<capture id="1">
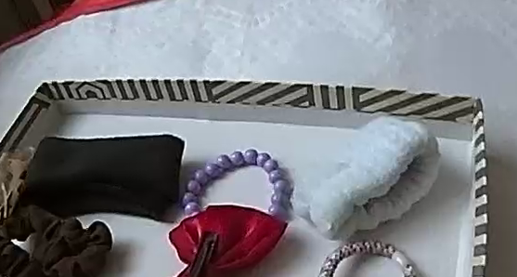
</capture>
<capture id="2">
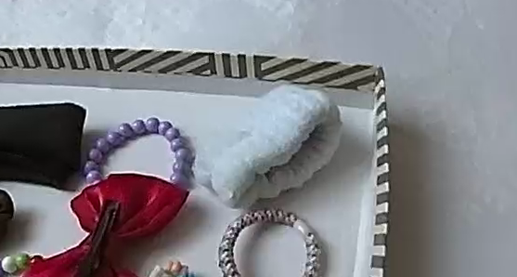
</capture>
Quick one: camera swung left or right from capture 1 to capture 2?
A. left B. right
B

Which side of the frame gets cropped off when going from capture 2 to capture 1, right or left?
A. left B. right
B

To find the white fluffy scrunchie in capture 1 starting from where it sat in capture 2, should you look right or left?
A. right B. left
A

